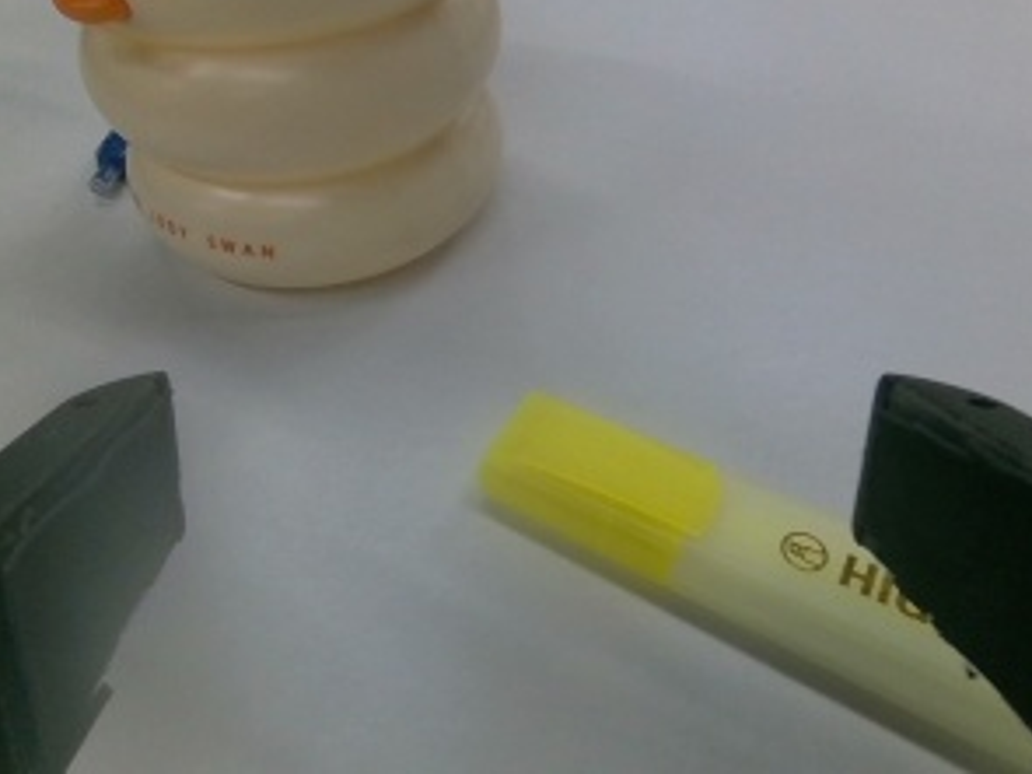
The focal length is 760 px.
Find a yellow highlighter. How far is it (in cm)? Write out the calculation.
Pixel: (736, 572)
Opposite edges: (753, 652), (824, 515)
Span in the image = sqrt((824 - 753)**2 + (652 - 515)**2) = 154 px
Physical span ~ 2.6 cm
Depth = focal length * physical span / span in the image = 760 * 2.6 / 154 = 12.8 cm
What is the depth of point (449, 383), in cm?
17.4
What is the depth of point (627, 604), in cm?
13.6
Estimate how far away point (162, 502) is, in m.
0.091
